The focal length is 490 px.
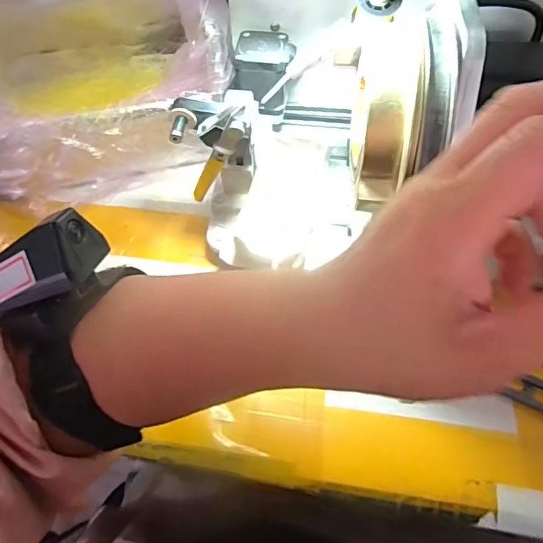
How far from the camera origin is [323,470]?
33.8 cm

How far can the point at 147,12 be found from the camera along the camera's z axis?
42.8 cm

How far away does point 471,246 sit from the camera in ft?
0.471

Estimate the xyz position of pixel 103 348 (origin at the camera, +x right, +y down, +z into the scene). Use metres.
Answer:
(-0.071, 0.030, 0.210)

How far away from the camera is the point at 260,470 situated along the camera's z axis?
0.342m

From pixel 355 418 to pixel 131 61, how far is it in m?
0.393

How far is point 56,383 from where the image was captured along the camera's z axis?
0.227 meters

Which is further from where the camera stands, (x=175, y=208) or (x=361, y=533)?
(x=361, y=533)

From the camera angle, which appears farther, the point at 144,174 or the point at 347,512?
the point at 347,512

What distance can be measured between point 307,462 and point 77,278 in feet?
0.678

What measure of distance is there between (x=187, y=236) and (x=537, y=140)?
0.316 m

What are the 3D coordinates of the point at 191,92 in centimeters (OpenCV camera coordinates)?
(-6.7, -14.9, 37.4)

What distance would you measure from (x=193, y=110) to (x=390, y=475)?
264 millimetres

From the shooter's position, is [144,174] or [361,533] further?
[361,533]

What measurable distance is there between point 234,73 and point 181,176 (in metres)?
0.111

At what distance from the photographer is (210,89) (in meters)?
0.373

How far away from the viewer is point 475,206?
0.139 metres

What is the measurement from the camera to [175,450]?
0.350 meters

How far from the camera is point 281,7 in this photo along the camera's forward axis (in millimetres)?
376

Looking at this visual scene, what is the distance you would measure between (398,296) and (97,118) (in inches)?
11.99

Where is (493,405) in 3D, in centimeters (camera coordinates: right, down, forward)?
(14.6, 8.3, 35.8)
